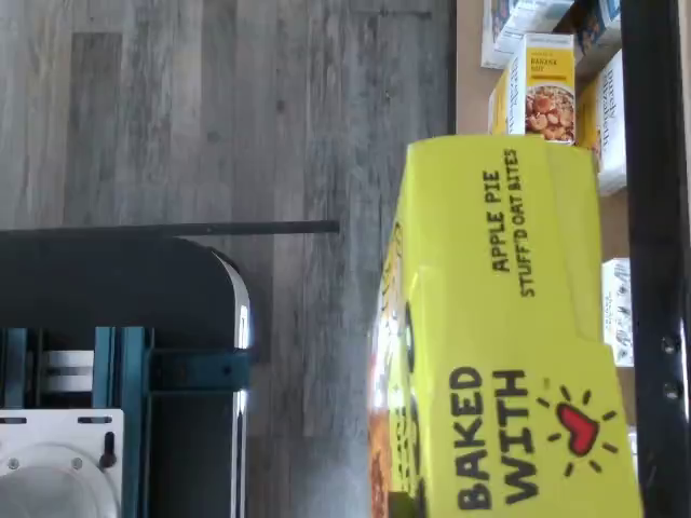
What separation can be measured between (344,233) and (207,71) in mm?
344

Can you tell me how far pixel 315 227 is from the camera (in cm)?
101.6

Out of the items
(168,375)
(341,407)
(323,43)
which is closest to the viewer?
(168,375)

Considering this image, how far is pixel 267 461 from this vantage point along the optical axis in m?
0.966

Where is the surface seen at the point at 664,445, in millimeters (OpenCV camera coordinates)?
(143, 80, 302)

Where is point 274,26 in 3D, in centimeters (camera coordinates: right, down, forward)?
(-13.0, -39.7, 106.2)

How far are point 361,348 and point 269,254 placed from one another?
20.3cm

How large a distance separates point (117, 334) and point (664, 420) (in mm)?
468

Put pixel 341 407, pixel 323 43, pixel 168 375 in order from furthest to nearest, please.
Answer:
pixel 323 43, pixel 341 407, pixel 168 375

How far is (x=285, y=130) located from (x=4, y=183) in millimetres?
447

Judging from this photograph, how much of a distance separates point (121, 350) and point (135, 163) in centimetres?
51.3

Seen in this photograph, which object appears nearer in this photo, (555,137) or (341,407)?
(555,137)

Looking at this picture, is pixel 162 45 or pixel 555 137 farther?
pixel 162 45

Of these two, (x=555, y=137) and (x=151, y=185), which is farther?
(x=151, y=185)

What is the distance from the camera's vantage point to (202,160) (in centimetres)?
103.0

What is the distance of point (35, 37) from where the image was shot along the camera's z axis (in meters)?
1.061

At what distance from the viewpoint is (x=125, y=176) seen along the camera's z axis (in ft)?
3.369

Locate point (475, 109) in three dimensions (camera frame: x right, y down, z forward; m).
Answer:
(0.179, -0.239, 0.967)

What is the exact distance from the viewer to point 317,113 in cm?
104.1

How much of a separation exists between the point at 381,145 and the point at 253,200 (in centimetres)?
22.2

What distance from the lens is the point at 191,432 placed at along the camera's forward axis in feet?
2.104

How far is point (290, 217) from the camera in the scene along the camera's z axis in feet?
3.338

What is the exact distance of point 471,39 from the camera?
980 mm
